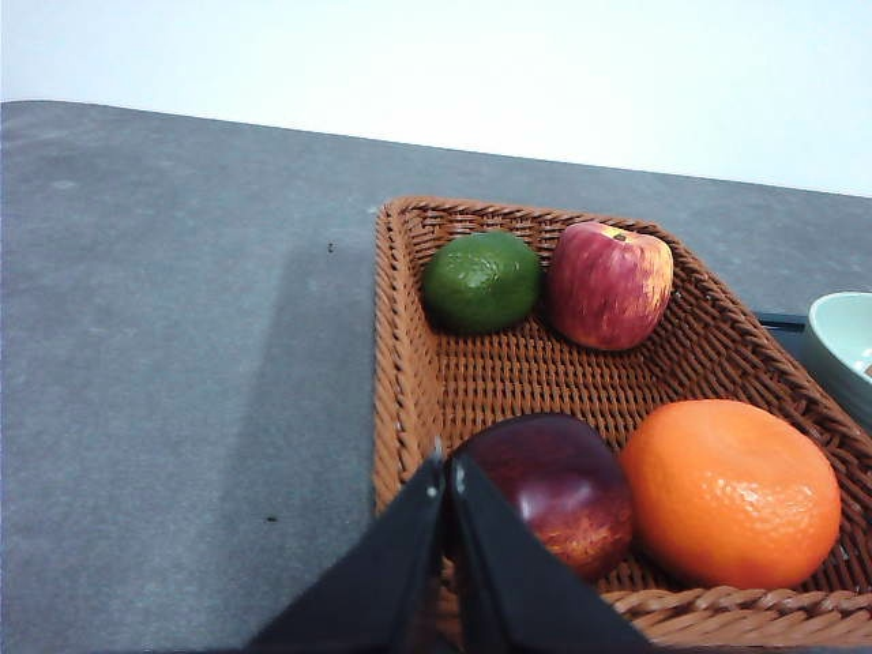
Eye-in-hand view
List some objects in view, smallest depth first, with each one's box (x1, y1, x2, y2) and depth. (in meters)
- red apple: [456, 413, 632, 580], 0.200 m
- orange fruit: [620, 399, 841, 589], 0.210 m
- brown wicker basket: [373, 198, 872, 646], 0.298 m
- red apple: [548, 222, 673, 350], 0.334 m
- light green bowl: [801, 292, 872, 433], 0.375 m

